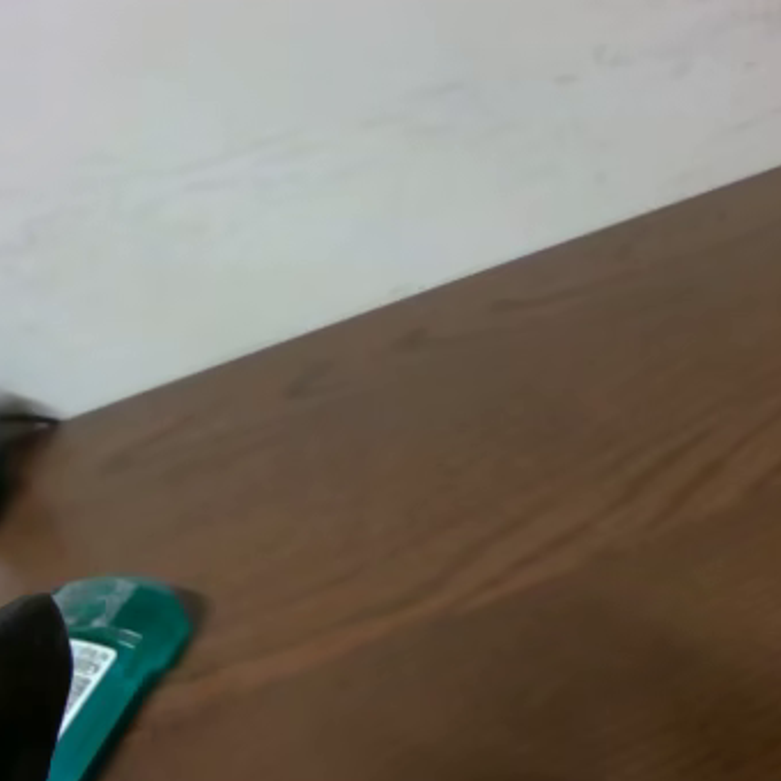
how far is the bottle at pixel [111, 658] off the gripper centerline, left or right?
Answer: 13.7 cm left
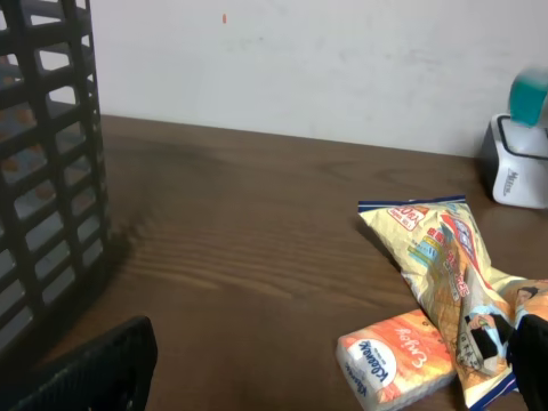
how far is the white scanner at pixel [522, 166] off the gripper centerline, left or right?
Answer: 23.8 cm right
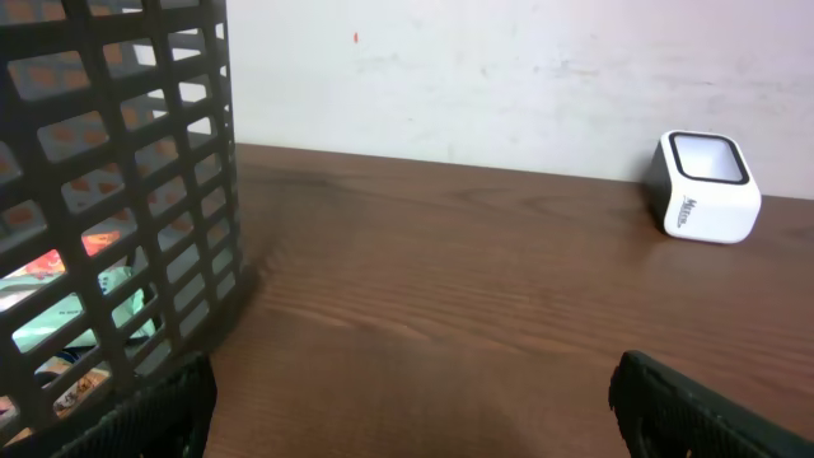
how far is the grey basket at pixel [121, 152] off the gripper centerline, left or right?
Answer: 12.4 cm left
